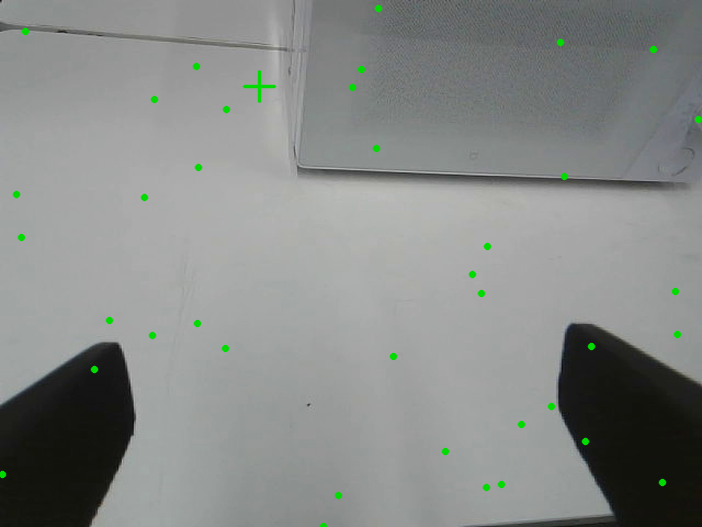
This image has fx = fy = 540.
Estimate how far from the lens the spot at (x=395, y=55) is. ~39.4 centimeters
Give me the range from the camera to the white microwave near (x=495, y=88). ~42.4 centimeters
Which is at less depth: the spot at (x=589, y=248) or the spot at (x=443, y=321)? the spot at (x=443, y=321)
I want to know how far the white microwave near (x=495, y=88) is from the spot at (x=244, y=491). ~33.3 centimeters
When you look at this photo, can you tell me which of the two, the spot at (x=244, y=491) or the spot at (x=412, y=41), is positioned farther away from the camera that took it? the spot at (x=412, y=41)
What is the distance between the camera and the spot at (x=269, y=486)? ~31.2 centimeters
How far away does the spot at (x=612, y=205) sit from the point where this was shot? ~49.7 centimeters
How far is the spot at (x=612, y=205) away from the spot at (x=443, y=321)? ~22.0 centimeters
